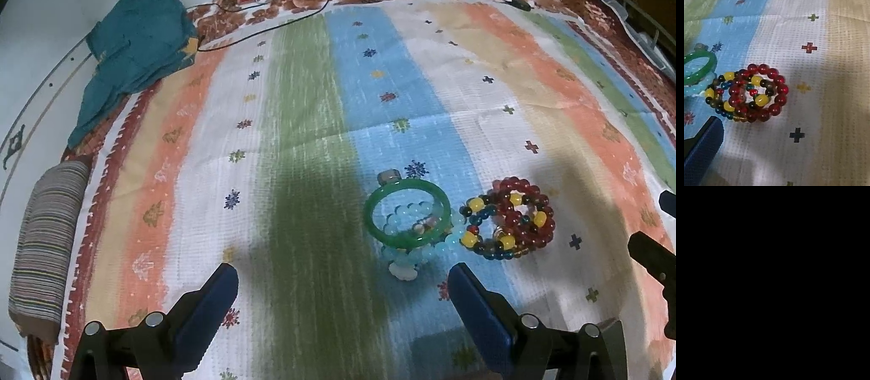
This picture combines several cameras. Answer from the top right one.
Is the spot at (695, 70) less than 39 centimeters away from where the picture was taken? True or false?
true

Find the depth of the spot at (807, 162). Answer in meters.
0.186 meters

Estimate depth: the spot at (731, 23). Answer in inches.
12.3 inches

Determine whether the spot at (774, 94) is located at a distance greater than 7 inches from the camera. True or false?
true

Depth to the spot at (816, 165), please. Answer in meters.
0.182 meters

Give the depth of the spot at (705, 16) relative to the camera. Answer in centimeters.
33.9 centimeters

